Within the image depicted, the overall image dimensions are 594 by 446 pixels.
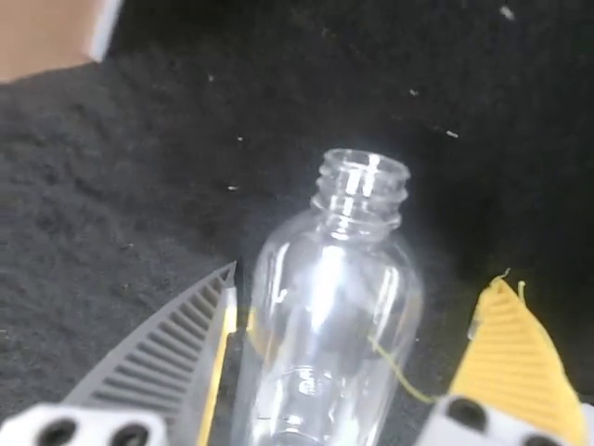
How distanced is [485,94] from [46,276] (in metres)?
0.141

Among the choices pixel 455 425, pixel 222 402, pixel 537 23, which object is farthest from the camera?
pixel 222 402

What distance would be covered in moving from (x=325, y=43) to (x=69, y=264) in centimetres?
10.3

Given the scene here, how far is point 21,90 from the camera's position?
4.59 inches

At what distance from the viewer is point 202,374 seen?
0.094 m

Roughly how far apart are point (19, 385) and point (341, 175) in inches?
5.56

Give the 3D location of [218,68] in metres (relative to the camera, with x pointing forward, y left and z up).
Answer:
(0.111, 0.018, 0.039)

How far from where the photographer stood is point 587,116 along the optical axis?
0.109 meters

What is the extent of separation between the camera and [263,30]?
0.353 ft

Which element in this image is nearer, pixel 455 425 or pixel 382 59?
pixel 455 425

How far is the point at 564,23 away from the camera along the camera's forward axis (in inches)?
4.01

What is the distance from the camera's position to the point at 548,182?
11.6 cm

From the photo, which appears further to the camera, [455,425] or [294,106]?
[294,106]

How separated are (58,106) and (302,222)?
7.5cm

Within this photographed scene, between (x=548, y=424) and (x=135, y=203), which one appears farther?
(x=135, y=203)

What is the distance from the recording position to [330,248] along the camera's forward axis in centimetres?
10.9

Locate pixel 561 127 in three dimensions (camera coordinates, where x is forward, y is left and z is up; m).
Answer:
(0.111, -0.072, 0.023)

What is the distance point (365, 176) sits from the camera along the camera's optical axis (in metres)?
0.108

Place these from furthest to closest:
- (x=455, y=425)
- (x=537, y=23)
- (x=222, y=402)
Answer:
(x=222, y=402) > (x=537, y=23) > (x=455, y=425)

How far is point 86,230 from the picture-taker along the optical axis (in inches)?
5.14

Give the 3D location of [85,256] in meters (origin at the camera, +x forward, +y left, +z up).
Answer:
(0.134, 0.063, -0.012)

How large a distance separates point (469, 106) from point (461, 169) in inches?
0.66
